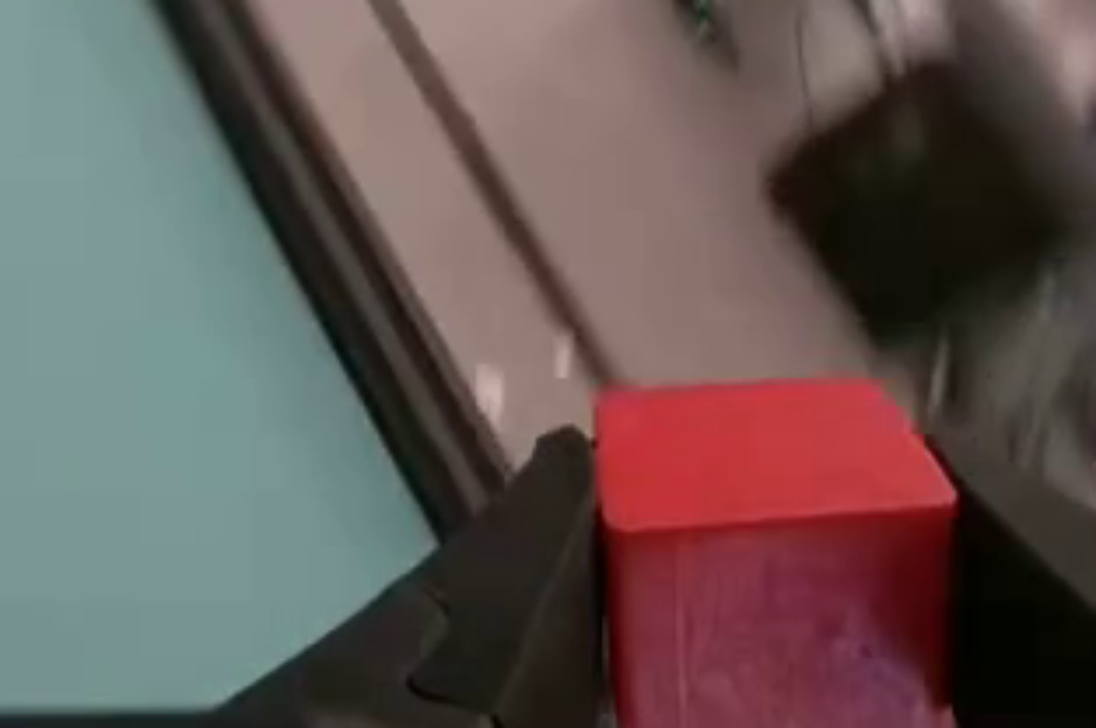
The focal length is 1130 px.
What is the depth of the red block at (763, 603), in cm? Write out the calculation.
True size ≈ 2.6 cm
Edge pixels: (611, 615), (947, 590)
Size in the image = sqrt((947 - 611)^2 + (615 - 590)^2) = 337 px
Distance = focal length * true size / size in the image = 1130 * 2.6 / 337 = 8.7 cm
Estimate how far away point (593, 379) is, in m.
1.706
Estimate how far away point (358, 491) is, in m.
0.262
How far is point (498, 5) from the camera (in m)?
2.030
